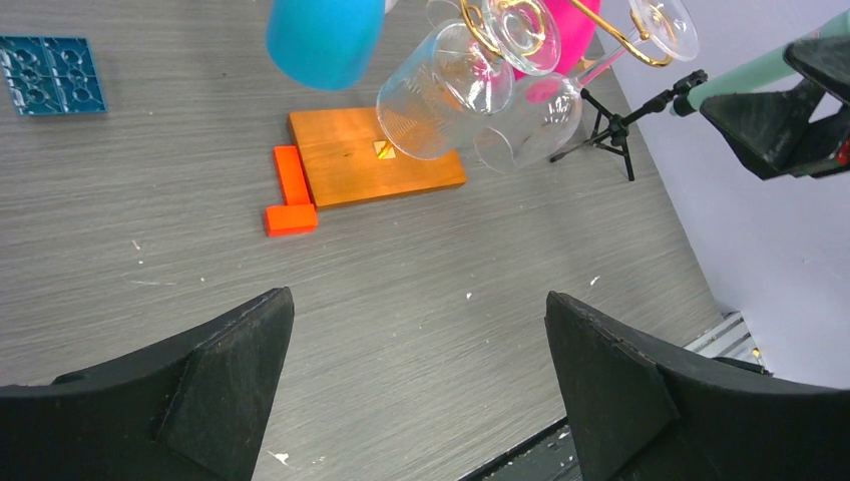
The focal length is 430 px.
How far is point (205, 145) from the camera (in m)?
0.47
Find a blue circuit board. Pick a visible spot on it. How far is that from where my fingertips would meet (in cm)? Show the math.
Where the fingertips would meet: pixel (415, 294), depth ≈ 14.9 cm
Blue circuit board: pixel (45, 62), depth ≈ 37.9 cm
Ahead = object depth - fingertip depth = 37.9 - 14.9 = 23.0 cm
Right of the fingertips ≈ -33.2 cm
Down from the fingertips ≈ -17.6 cm
Straight-line distance = √(ahead² + right² + down²) = √(23.0² + (-33.2)² + (-17.6)²) = 44.1 cm
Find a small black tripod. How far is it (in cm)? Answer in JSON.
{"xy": [614, 132], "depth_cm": 70.8}
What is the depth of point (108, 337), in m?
0.38
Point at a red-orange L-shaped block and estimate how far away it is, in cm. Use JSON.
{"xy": [291, 219], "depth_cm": 45.9}
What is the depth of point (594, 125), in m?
0.76
